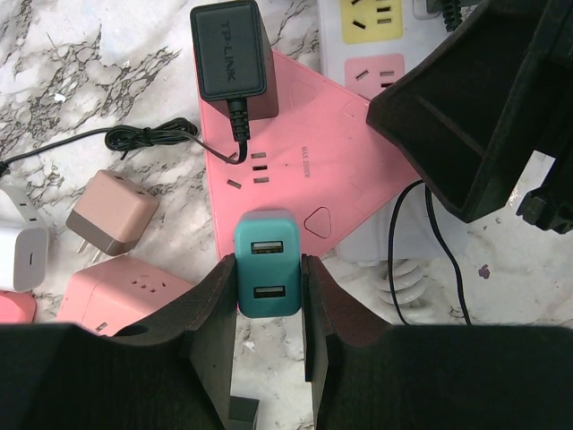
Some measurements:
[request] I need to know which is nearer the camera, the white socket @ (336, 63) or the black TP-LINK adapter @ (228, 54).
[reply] The nearer one is the black TP-LINK adapter.
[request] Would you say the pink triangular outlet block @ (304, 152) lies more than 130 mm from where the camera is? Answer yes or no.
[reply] Yes
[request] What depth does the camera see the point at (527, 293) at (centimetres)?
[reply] That's 23.6 cm.
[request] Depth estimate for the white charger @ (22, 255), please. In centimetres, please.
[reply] The depth is 22.1 cm.
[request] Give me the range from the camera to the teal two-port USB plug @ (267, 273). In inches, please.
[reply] Depth: 5.5 in.
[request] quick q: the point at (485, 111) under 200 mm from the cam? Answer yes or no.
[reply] Yes
